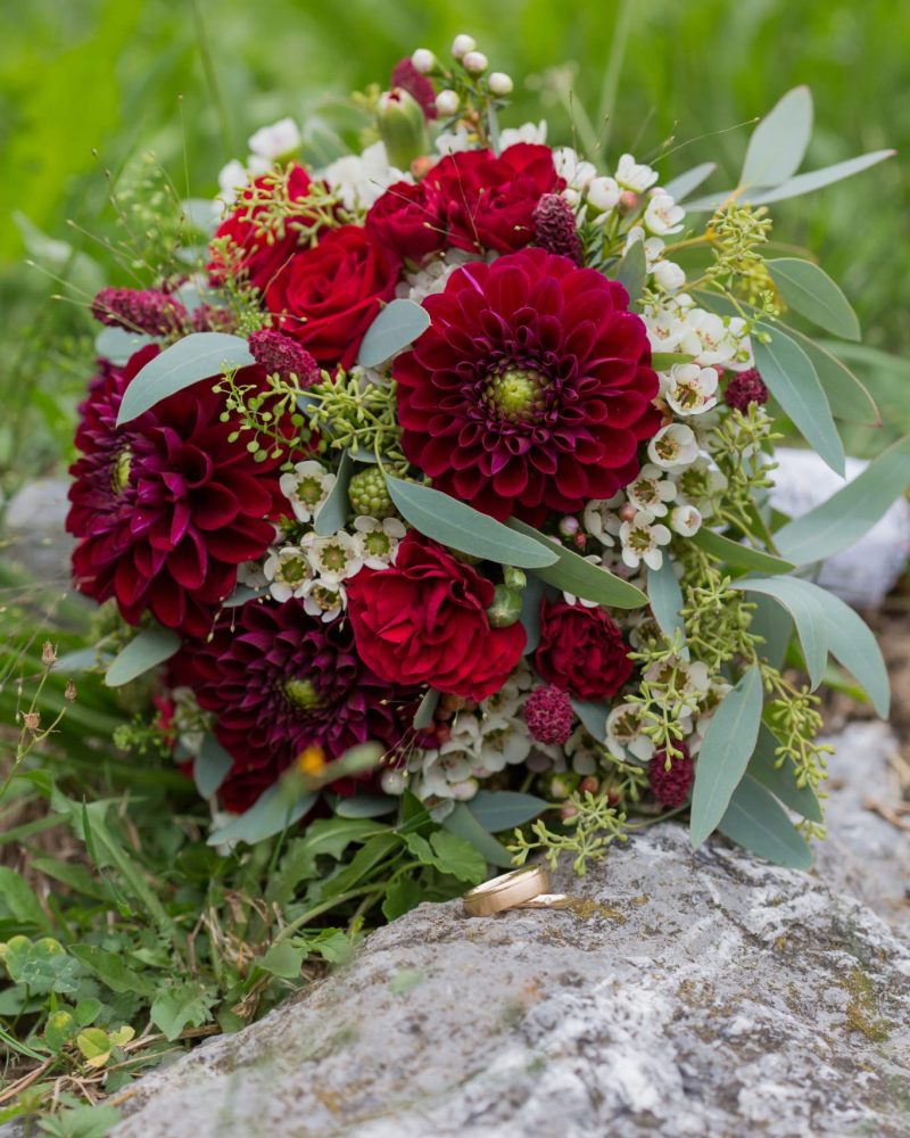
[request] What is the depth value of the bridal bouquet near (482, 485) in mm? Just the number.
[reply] 532
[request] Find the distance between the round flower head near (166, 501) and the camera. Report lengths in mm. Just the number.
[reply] 548
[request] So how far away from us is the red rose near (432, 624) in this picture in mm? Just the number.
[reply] 525
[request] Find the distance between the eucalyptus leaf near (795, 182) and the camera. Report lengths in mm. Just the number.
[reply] 612
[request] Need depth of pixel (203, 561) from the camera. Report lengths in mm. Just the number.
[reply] 545
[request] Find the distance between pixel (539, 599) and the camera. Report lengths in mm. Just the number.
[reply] 562
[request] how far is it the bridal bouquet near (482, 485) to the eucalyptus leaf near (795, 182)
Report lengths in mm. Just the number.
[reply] 177
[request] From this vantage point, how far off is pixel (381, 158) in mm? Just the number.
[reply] 610
